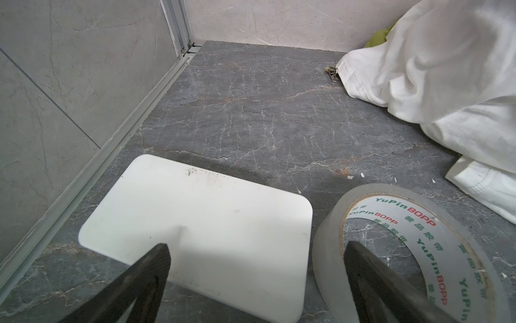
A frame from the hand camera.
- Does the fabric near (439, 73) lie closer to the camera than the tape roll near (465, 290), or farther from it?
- Farther.
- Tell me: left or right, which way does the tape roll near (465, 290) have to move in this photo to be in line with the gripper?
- Left.
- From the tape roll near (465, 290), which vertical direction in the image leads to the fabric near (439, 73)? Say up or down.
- Up.
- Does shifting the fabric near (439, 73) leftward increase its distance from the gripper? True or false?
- False.
